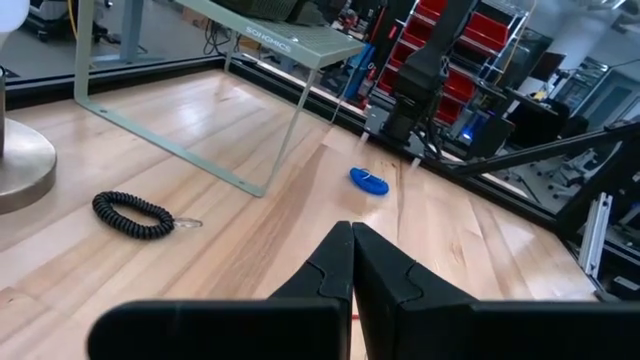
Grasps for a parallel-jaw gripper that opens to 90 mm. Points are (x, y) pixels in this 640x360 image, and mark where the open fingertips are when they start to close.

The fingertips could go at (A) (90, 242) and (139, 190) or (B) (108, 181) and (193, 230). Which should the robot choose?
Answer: A

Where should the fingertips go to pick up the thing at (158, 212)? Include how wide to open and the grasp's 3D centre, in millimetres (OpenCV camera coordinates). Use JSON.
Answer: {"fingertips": [[99, 247], [164, 197]], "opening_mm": 70, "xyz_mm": [-142, 28, 244]}

